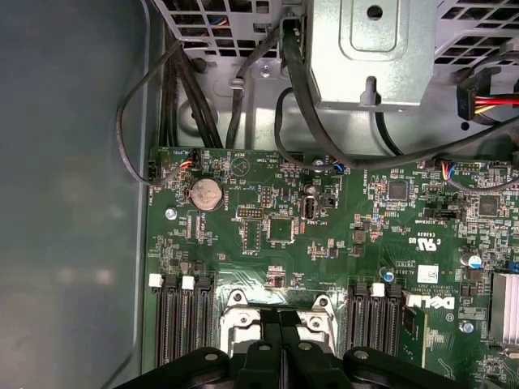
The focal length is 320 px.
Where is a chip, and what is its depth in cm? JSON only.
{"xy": [489, 203], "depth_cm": 20.3}
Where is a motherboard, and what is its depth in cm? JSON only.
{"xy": [395, 262], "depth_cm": 20.6}
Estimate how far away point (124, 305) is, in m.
0.19
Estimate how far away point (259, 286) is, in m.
0.21
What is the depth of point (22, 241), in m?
0.11
